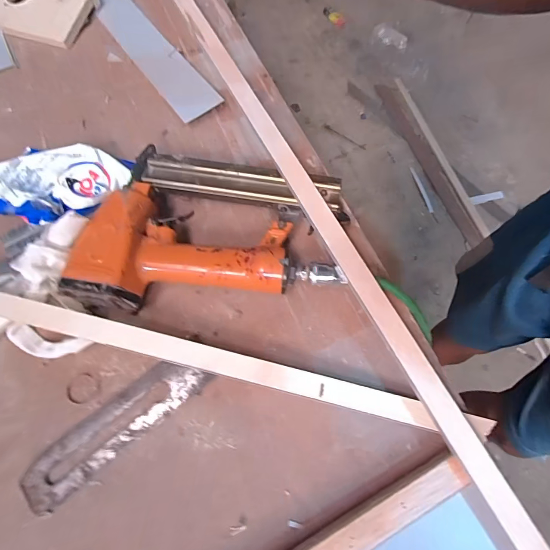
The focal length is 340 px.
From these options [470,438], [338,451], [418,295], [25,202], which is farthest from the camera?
[418,295]

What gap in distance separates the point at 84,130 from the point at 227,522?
453mm

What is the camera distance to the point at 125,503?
28.1cm

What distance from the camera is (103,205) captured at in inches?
12.41

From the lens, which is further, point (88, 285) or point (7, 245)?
point (7, 245)

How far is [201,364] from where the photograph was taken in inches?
11.43

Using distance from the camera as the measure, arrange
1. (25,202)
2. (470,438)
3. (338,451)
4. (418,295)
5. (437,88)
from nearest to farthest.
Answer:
(470,438) < (338,451) < (25,202) < (418,295) < (437,88)

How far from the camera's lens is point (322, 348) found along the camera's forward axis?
31.7 centimetres

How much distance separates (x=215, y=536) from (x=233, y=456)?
58 mm

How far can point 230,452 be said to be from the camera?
11.30 inches

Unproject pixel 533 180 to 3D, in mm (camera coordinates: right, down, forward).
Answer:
(1009, -369, 1332)

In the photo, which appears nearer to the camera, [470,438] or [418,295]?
[470,438]

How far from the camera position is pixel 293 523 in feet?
0.882

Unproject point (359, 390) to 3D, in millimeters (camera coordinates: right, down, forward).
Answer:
(72, 98, 290)

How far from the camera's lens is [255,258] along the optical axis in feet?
1.002

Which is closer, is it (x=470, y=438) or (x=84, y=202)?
(x=470, y=438)

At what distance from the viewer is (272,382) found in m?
0.289

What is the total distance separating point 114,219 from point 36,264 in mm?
73

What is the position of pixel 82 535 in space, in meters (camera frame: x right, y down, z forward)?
(-0.154, 0.208, 0.272)

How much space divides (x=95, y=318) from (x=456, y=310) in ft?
1.948

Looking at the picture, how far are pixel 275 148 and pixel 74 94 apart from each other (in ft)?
0.959

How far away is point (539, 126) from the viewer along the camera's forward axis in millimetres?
1350

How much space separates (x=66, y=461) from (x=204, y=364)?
5.53 inches
